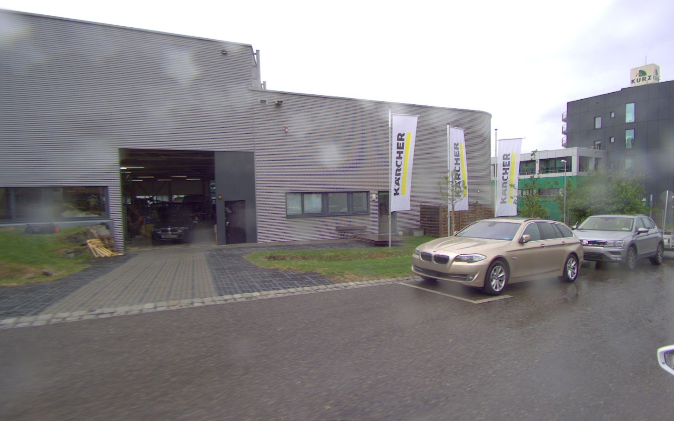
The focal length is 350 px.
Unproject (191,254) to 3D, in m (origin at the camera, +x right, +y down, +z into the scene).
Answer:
(-5.15, 1.37, 12.02)

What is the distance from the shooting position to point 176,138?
1615 centimetres

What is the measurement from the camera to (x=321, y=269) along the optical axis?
8089 millimetres

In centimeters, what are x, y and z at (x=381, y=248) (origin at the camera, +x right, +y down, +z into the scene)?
(172, 139, 1424)

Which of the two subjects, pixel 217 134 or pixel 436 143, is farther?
pixel 436 143

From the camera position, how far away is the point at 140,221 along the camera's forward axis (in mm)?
21985

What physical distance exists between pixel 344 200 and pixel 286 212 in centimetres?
342

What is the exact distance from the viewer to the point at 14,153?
1392cm

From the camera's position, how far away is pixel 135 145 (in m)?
17.1

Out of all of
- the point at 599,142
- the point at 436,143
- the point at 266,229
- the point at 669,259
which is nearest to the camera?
the point at 669,259

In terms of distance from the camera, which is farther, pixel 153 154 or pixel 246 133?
pixel 153 154

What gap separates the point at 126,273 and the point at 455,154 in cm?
1445

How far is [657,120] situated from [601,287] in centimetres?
6221

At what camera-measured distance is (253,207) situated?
58.1 ft

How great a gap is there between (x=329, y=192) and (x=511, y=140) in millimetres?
10064

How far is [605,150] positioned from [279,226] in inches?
2526

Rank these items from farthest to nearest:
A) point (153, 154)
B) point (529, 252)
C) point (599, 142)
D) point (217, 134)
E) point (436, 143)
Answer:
1. point (599, 142)
2. point (436, 143)
3. point (153, 154)
4. point (217, 134)
5. point (529, 252)

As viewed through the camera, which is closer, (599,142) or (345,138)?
(345,138)

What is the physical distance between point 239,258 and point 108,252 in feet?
21.7

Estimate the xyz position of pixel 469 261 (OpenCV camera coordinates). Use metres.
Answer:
(2.43, 0.87, 6.46)

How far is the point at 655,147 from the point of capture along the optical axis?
5391 cm

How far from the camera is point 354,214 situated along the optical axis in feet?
65.4

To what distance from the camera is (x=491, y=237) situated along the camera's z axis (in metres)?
7.13
